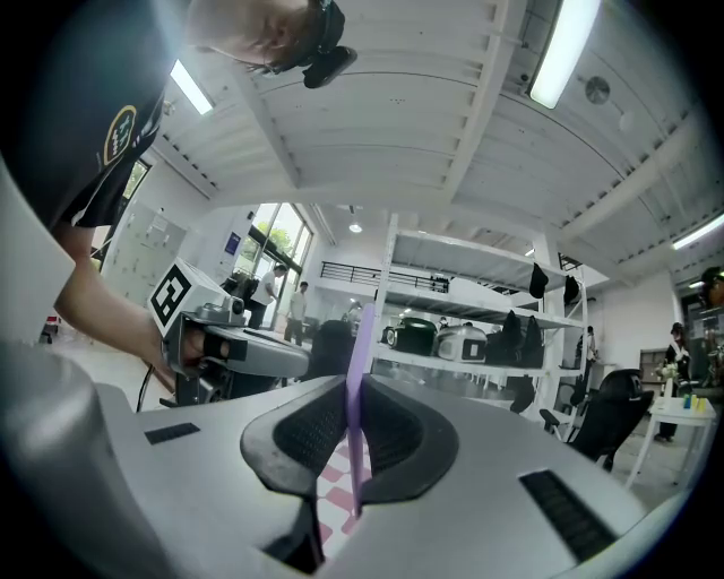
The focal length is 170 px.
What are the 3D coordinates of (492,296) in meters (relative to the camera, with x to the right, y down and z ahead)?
(3.194, 0.201, 3.555)

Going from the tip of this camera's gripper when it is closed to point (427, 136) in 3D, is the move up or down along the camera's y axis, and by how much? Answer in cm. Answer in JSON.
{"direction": "up", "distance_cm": 146.7}

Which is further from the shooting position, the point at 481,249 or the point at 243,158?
the point at 243,158

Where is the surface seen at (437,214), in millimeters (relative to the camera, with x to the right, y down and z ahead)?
(915, -893, 1861)

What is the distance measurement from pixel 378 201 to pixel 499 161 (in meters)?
1.389

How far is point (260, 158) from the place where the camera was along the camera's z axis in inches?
67.24

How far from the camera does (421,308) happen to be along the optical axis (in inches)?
62.61

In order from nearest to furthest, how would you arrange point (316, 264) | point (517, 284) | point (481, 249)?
point (481, 249), point (517, 284), point (316, 264)

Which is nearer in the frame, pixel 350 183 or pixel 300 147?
pixel 300 147

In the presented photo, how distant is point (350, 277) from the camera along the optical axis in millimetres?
6822

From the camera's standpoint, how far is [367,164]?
1697mm

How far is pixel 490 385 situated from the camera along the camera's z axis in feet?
9.573

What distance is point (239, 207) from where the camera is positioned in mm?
2960

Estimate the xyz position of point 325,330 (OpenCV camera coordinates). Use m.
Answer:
(-0.342, 0.405, 1.597)

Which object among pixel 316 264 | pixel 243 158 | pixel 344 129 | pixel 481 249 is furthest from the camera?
pixel 316 264

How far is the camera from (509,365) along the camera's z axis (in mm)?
1034

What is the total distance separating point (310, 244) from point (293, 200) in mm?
4532

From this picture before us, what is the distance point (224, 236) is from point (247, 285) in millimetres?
1130

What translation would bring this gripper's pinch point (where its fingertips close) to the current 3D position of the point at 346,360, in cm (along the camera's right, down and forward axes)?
(-12.4, 60.9, 140.2)

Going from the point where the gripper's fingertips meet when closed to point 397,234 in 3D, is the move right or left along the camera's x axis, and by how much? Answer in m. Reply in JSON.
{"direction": "right", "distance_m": 0.270}

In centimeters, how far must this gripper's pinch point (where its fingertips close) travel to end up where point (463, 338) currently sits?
120.2

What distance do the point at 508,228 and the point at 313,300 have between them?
6.068 metres

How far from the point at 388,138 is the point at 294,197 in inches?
53.63

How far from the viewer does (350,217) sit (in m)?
5.881

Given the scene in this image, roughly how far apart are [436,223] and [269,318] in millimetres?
6192

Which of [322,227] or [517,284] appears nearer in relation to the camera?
[517,284]

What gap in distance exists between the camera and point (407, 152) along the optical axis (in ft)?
4.724
